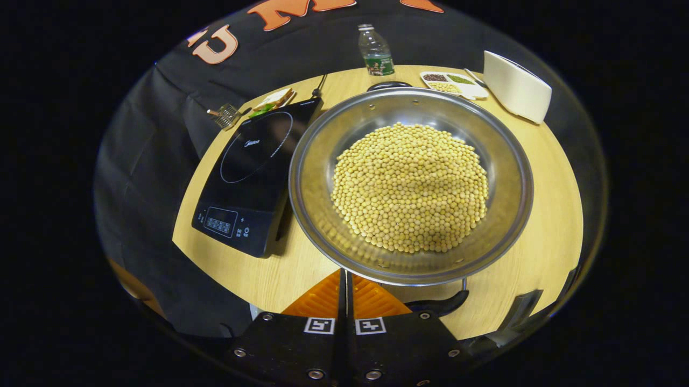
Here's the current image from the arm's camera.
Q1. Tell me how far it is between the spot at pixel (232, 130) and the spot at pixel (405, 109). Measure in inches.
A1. 22.6

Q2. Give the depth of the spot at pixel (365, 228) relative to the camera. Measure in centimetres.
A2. 18.2

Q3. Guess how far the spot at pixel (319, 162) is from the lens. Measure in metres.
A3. 0.211

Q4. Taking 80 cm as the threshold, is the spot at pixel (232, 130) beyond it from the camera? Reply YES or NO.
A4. NO

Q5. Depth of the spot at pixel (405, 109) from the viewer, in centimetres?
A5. 20.1

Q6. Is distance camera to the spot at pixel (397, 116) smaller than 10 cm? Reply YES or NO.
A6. NO

